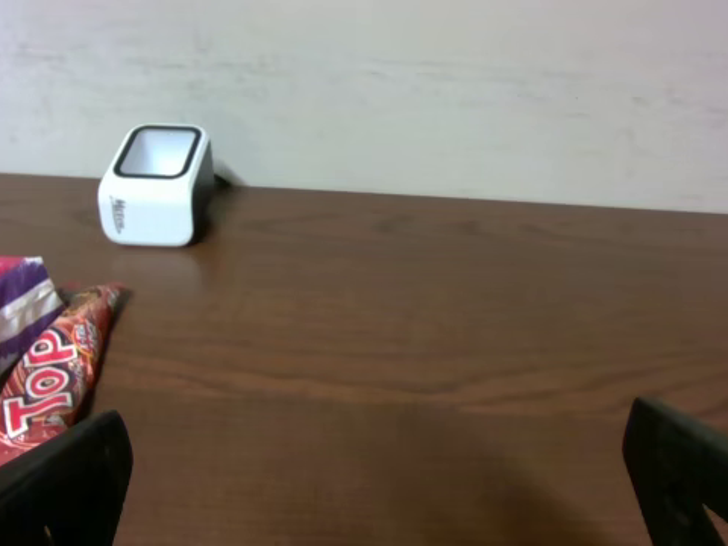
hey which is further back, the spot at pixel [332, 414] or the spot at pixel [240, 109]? spot at pixel [240, 109]
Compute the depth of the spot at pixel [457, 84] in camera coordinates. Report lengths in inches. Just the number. 21.4
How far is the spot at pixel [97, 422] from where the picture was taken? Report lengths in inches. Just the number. 3.4
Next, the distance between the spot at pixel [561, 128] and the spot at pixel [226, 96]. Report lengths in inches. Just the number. 15.2
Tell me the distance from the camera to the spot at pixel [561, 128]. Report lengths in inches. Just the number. 22.2
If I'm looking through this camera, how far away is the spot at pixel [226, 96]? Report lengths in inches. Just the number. 22.1
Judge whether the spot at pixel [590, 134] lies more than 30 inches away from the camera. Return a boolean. False
